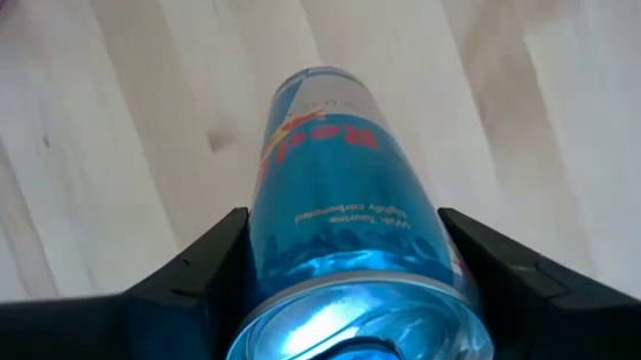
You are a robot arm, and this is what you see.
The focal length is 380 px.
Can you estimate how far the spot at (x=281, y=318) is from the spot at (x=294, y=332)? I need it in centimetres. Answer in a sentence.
The vector from the spot at (x=294, y=332) to the spot at (x=281, y=318) has a length of 0.5 cm.
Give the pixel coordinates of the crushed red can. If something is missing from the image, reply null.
null
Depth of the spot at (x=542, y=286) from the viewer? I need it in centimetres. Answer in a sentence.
The distance between the lens and the spot at (x=542, y=286) is 6.8 cm.
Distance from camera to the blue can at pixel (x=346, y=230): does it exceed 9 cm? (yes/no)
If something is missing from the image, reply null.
No.
